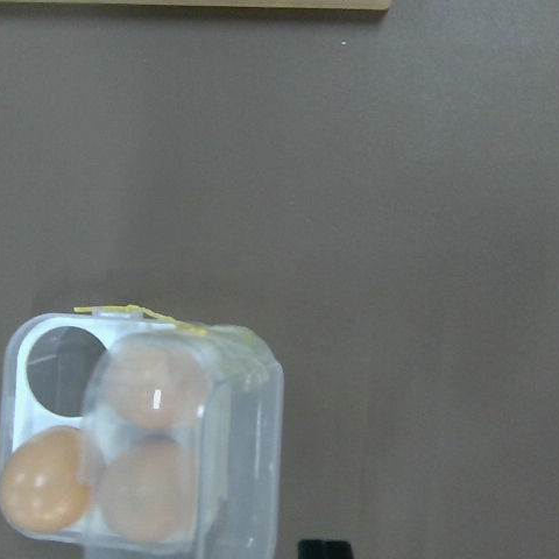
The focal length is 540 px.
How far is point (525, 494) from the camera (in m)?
0.253
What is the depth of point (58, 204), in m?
0.287
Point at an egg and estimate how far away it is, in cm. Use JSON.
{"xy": [41, 495], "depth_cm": 21.9}
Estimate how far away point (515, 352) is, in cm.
25.6
